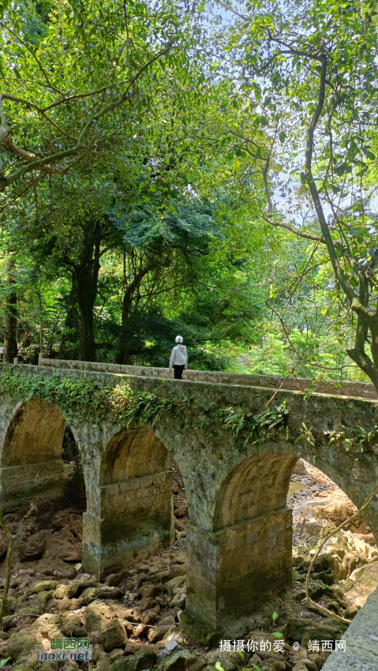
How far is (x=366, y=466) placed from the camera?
15.6ft

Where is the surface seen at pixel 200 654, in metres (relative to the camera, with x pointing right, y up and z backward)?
(0.15, -4.30, -6.03)

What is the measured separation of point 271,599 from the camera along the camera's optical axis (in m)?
7.03

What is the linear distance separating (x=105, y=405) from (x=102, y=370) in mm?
2325

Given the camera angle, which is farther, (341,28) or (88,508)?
(88,508)

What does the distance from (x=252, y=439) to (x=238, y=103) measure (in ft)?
14.1

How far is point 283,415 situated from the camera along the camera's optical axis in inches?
216

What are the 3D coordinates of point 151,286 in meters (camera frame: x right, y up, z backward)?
(-1.31, 1.68, -15.49)

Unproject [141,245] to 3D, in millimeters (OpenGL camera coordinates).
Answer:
(-1253, 2391, -11859)

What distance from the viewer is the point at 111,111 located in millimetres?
6484

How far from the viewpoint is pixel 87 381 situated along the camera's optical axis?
354 inches

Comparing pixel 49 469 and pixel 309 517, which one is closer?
pixel 309 517

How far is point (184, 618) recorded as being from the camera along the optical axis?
22.0 ft

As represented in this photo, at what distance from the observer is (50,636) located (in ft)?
21.5

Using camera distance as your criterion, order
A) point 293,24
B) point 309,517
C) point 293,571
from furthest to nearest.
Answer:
point 309,517, point 293,571, point 293,24

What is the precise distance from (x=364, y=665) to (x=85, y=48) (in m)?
6.36

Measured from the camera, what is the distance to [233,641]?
616 centimetres

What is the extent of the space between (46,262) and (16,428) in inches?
201

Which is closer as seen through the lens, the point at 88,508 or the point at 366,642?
the point at 366,642

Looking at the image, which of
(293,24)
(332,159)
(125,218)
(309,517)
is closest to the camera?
(332,159)

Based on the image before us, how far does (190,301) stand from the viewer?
575 inches

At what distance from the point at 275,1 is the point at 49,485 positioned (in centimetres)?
1196

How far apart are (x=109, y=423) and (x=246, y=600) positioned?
3676mm
